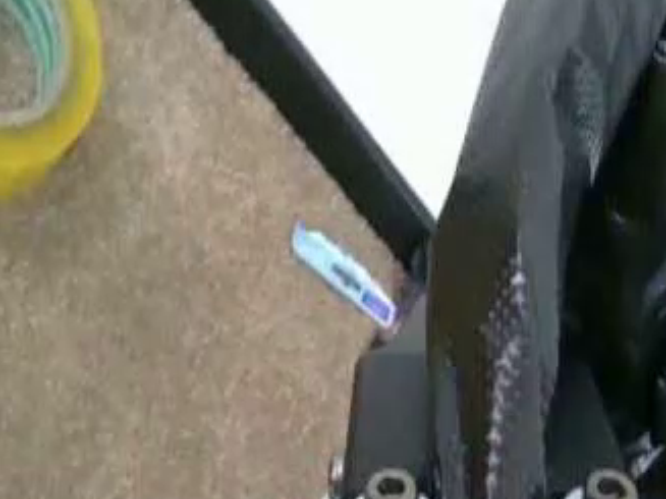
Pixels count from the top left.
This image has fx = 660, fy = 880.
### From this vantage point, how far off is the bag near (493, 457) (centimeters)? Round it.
9 centimeters, roughly.

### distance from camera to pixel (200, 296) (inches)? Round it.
18 inches, roughly.

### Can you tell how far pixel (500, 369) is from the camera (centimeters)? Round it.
Somewhere near 9 centimeters.

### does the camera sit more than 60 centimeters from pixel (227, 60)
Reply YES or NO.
NO

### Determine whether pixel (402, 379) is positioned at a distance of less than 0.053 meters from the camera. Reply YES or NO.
NO

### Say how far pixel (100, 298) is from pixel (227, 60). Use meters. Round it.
About 0.17 meters, straight-line.

